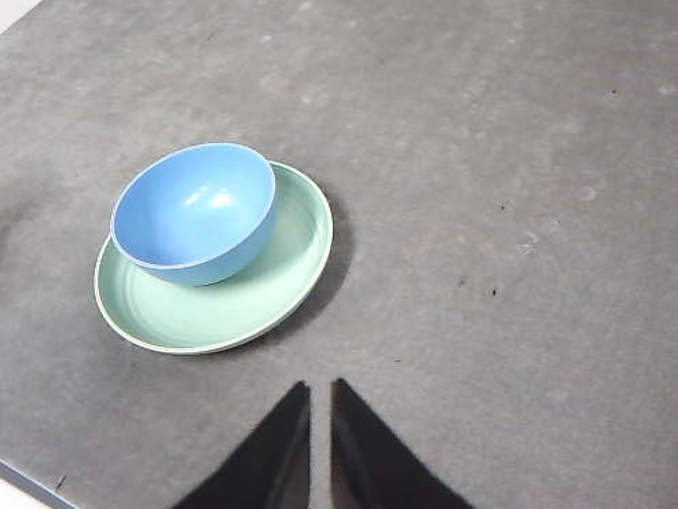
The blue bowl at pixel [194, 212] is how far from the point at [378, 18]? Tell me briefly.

Around 327mm.

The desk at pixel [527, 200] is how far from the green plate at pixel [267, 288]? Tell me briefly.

Around 216mm.

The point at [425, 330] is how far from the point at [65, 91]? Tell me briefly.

Around 544mm.

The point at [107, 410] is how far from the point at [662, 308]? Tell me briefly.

Around 390mm.

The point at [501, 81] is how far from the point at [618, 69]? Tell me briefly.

Around 101mm.

